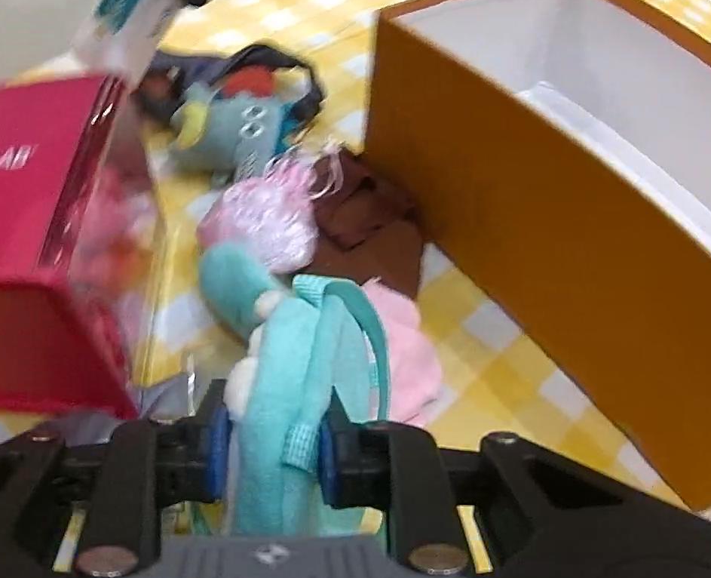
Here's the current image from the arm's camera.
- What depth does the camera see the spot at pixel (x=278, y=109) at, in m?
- 0.345 m
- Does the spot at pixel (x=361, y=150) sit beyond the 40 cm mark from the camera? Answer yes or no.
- No
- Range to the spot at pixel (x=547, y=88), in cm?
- 43.4 cm
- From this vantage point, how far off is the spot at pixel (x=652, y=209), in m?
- 0.194 m
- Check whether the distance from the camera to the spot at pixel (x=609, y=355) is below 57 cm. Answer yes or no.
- Yes
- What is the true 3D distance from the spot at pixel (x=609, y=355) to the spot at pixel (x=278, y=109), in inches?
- 9.6 in
